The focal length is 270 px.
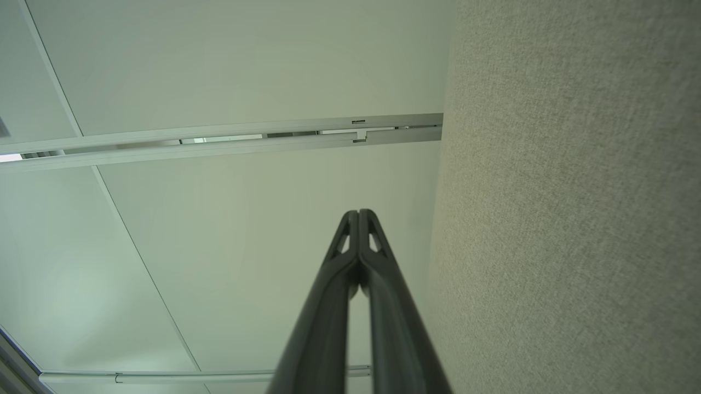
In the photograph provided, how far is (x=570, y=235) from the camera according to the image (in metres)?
0.147

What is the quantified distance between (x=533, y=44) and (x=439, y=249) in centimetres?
25.4

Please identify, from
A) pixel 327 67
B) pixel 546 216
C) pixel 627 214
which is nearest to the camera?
pixel 627 214

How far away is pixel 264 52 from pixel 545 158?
56.5 centimetres

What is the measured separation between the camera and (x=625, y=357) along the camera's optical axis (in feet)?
0.396

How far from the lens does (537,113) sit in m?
0.164

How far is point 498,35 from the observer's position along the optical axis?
0.196 m

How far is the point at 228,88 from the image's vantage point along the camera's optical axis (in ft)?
1.914

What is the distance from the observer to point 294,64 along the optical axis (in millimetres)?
567

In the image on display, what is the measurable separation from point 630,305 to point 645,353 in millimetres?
21

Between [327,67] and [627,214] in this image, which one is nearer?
[627,214]

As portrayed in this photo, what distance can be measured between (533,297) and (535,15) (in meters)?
0.180

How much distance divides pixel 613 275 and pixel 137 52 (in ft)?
2.534

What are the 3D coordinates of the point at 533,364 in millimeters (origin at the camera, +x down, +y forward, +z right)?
(119, 182, 128)

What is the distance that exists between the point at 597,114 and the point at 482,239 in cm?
13.6

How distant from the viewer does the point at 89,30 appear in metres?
0.515

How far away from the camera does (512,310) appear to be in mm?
200

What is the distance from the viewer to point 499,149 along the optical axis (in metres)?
0.202

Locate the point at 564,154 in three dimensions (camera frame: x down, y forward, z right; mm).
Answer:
(-23, 147, 120)

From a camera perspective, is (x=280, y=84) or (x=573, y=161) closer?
(x=573, y=161)

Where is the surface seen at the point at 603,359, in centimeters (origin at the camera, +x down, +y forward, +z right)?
(8.6, 13.2, 13.1)

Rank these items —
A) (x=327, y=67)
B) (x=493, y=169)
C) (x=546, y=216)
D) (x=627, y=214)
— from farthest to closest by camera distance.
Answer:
1. (x=327, y=67)
2. (x=493, y=169)
3. (x=546, y=216)
4. (x=627, y=214)
